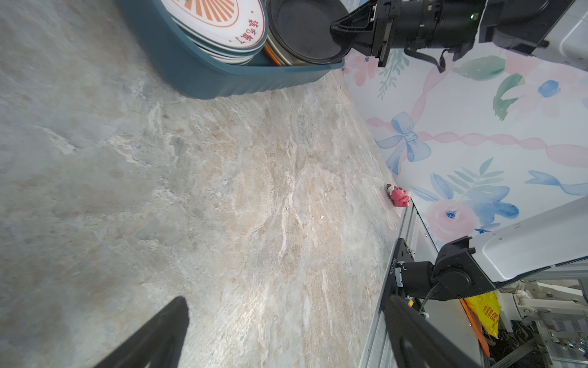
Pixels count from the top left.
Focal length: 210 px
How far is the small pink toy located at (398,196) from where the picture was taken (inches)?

The small pink toy located at (398,196) is at a depth of 20.6 in.

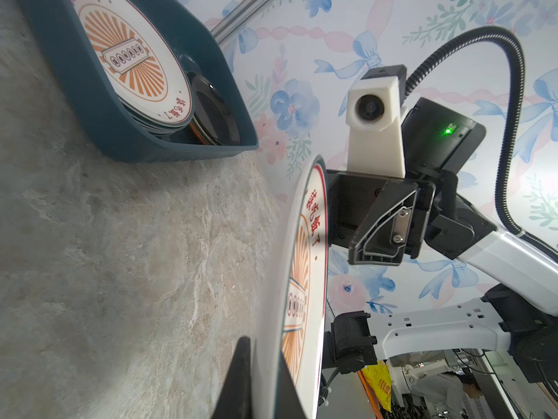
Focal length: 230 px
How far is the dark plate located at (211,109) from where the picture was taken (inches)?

The dark plate located at (211,109) is at a depth of 17.9 in.

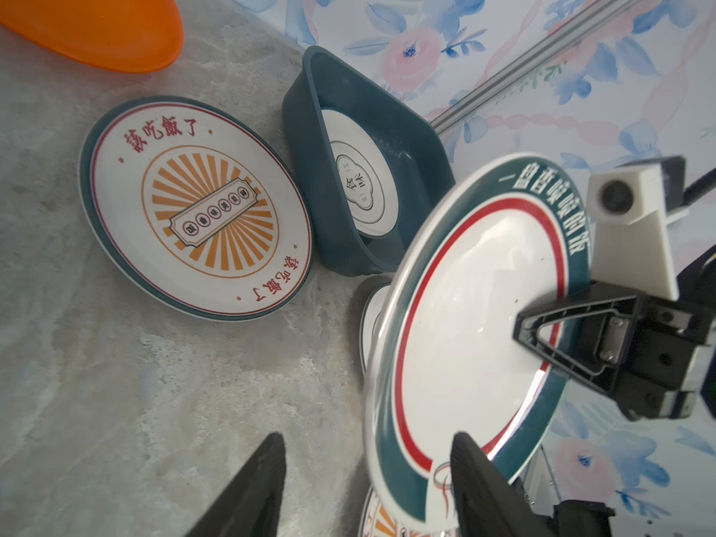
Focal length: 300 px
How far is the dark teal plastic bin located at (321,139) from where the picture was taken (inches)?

The dark teal plastic bin located at (321,139) is at a depth of 11.9 in.

